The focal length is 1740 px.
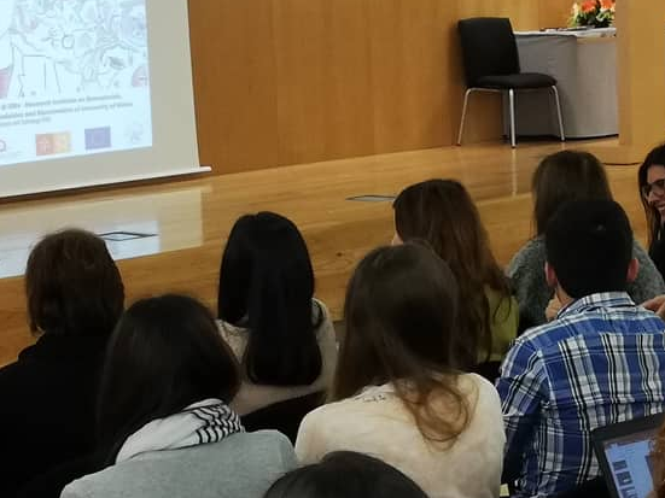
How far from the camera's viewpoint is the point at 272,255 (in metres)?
3.94

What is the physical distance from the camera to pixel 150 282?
7410 mm

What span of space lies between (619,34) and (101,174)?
314cm

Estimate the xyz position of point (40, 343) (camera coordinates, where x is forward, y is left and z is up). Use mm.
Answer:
(3960, 663, -214)

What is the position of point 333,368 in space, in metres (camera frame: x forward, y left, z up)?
(3.95, 0.00, -0.27)

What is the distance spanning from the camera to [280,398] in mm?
3964

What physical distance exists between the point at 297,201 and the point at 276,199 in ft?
0.59

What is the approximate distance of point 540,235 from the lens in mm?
4935

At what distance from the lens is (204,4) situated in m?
10.9

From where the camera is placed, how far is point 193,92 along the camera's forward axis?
1077 centimetres

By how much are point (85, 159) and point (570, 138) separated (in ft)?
11.5

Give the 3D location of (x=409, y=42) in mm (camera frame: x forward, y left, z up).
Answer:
(11912, -529, 1407)

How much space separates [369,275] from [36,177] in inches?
269

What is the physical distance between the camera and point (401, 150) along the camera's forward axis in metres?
11.9

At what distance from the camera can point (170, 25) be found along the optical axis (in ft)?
34.4

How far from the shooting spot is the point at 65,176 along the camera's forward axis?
10.1 m
